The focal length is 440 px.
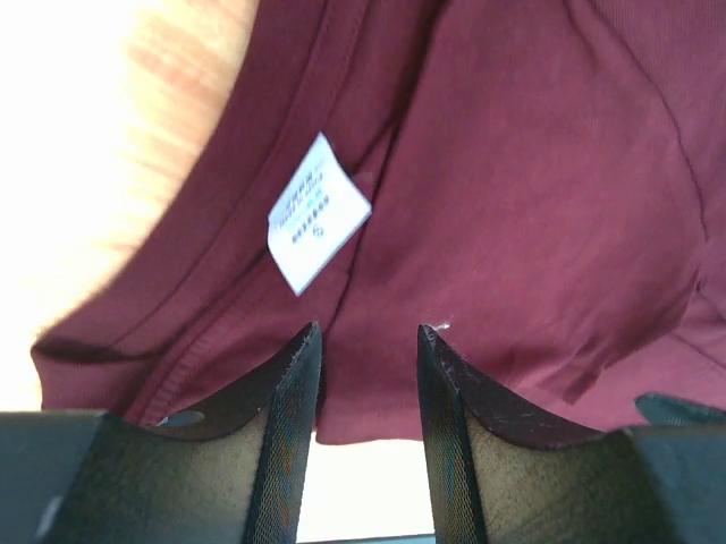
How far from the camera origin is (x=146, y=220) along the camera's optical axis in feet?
0.403

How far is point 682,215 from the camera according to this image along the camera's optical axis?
220 millimetres

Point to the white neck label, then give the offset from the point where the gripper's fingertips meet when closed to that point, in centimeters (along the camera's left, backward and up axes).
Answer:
[318, 213], offset (1.3, 2.9, 3.7)

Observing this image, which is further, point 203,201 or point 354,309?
point 354,309

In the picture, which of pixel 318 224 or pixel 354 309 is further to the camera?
pixel 354 309

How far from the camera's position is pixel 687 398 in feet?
1.307

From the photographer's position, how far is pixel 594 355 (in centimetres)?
25.7

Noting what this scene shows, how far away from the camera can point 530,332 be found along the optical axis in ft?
0.732

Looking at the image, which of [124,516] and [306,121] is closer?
[124,516]

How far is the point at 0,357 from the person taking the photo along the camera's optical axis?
0.131 m

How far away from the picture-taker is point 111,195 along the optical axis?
0.115 m

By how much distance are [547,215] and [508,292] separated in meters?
0.039

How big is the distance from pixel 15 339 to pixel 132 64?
0.089 m

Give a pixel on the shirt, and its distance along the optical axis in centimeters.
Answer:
[512, 193], 16.3 centimeters

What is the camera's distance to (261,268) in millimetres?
144

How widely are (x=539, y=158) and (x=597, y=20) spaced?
0.045 metres

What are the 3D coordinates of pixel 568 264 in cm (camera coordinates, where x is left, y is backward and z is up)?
(-9.3, -20.7, 0.5)

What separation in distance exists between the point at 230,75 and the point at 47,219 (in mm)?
60

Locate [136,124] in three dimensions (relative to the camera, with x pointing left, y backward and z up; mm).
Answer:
(57, -108, 37)
